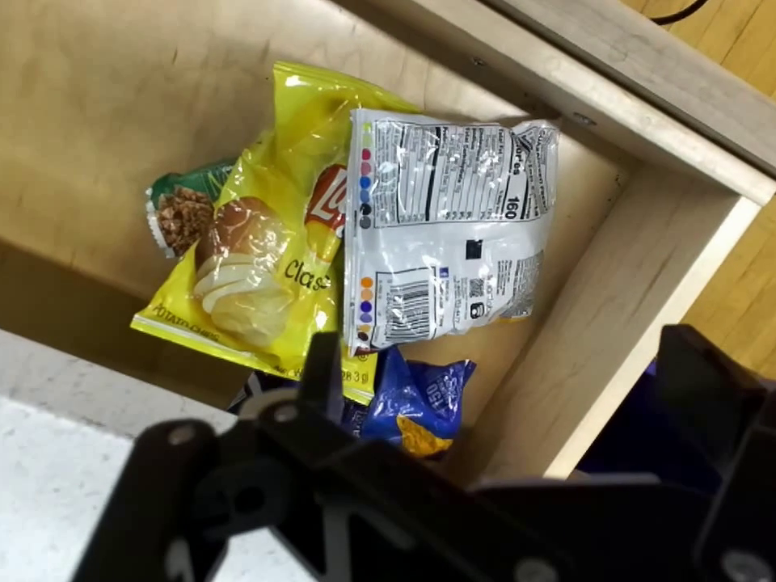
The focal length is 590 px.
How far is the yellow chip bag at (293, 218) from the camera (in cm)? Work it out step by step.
Real span ≈ 15.3 cm
Opposite edges: (217, 355), (369, 84)
Span in the image = √((369 - 217)² + (355 - 84)²) = 311 px
Depth = focal length × real span / span in the image = 590 × 15.3 / 311 = 29.0 cm
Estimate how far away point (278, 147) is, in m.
0.29
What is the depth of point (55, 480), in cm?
21.0
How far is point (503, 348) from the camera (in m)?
0.38
